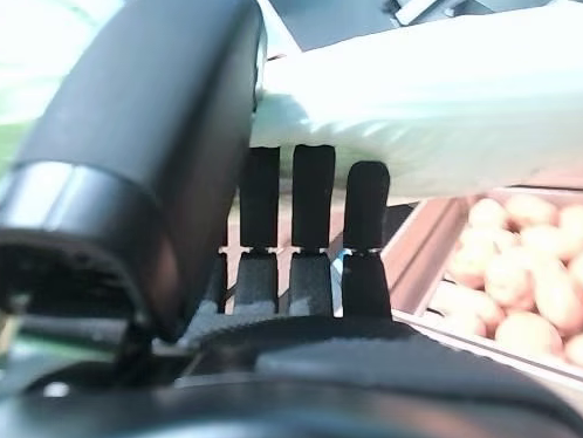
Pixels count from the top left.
which is nearer, pixel (x=440, y=14) or pixel (x=423, y=122)
Answer:
pixel (x=423, y=122)
I'd like the distance from the camera to pixel (x=549, y=75). [cm] Leave out the unit.
Answer:
11.2
Report the depth value at pixel (x=548, y=74). [cm] Leave out the unit.
Answer:
11.2
Straight-line distance, pixel (x=548, y=74) to pixel (x=303, y=172), in cm? Leave out the unit.
Answer:
8.1
Let me know the depth of pixel (x=303, y=172). [cm] Leave out the unit.
Answer:
12.8
Depth estimate for pixel (x=289, y=109), please. [cm] Leave out the unit.
Answer:
11.8
camera to pixel (x=352, y=261) distance pls
[cm] Leave out the unit.
Answer:
13.5
